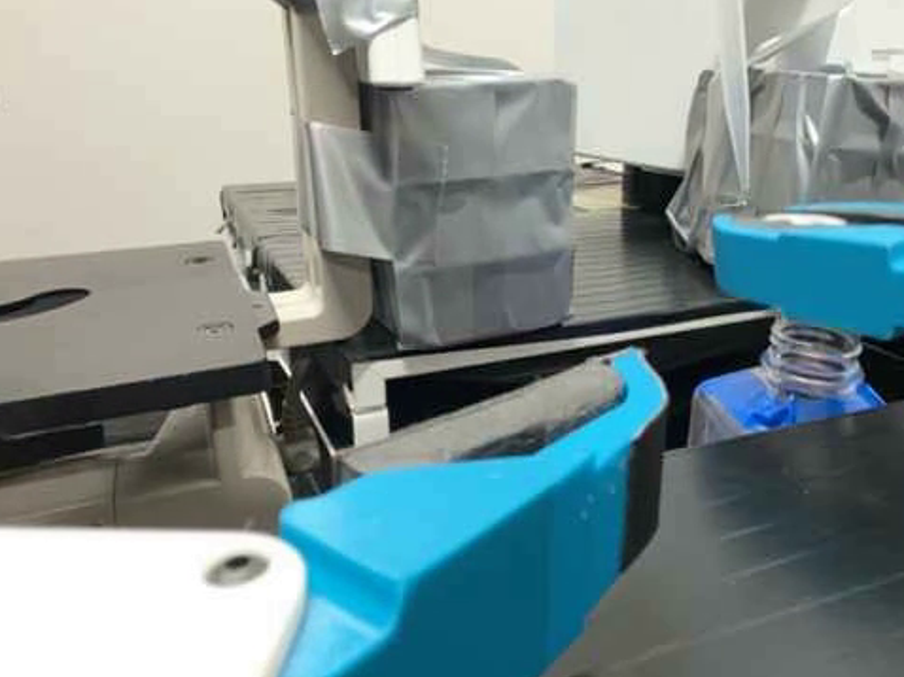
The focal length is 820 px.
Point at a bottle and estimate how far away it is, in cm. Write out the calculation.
Position in the image: (810, 379)
Edges: (697, 390), (857, 357)
Size in the image = √((857 - 697)² + (390 - 357)²) = 163 px
Physical size ≈ 6.9 cm
Distance from the camera = focal length · physical size / size in the image = 820 · 6.9 / 163 = 34.7 cm
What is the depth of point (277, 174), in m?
1.080
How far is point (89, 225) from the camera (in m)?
1.014
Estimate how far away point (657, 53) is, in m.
0.618
